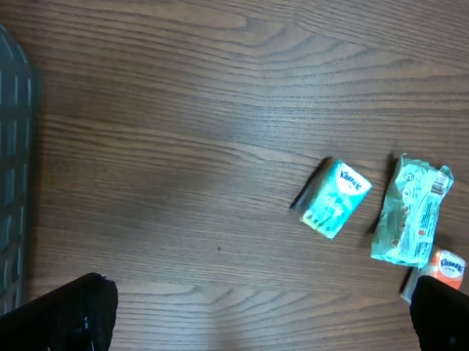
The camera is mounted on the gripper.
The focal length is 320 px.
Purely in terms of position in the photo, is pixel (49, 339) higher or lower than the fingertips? Lower
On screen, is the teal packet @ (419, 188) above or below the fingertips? Above
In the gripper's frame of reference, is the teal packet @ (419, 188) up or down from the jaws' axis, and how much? Down 9.2 centimetres
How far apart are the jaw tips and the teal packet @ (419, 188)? Roughly 30.4 centimetres
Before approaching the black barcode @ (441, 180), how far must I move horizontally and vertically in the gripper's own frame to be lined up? Right 20.0 centimetres, then down 8.7 centimetres
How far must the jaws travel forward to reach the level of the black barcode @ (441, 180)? Roughly 24.2 centimetres
